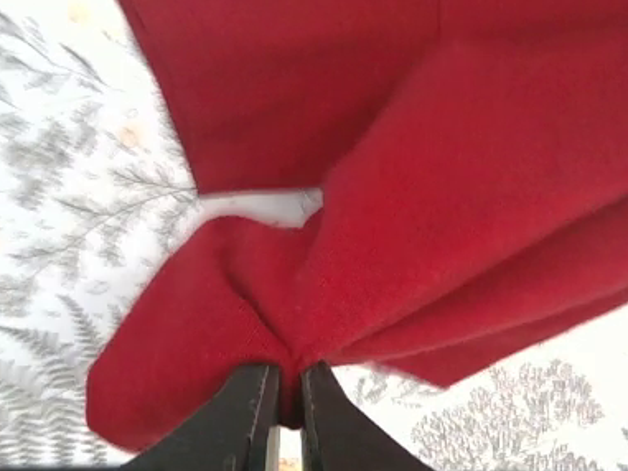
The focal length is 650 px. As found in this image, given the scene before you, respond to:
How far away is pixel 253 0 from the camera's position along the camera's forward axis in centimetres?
31.6

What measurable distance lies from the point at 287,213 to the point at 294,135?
4.2 centimetres

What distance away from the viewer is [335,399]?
0.10 metres

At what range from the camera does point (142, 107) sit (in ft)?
1.12

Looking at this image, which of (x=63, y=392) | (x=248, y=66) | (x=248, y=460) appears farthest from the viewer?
(x=63, y=392)

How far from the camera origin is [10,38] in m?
0.34

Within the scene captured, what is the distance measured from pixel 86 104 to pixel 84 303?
0.348 ft

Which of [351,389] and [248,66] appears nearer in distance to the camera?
[248,66]

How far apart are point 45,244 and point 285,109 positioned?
0.15 meters

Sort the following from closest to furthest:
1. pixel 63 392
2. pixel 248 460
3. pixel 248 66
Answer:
pixel 248 460 → pixel 248 66 → pixel 63 392

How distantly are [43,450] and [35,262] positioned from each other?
0.11 metres

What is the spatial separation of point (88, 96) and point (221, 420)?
28.5 cm

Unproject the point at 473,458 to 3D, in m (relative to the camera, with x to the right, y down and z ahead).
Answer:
(0.090, 0.126, 0.359)

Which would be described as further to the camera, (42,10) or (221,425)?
(42,10)

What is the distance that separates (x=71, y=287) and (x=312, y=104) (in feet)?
0.53

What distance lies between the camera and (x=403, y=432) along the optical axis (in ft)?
1.17

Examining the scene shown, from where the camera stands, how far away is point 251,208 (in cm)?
34.3

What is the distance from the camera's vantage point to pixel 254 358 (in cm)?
13.3

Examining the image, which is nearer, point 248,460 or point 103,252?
point 248,460

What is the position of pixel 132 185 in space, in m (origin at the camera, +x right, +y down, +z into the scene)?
(-0.096, -0.026, 0.343)

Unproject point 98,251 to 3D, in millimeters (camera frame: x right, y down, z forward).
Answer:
(-116, 9, 344)

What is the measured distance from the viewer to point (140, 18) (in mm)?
332

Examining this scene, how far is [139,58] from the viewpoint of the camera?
339 mm
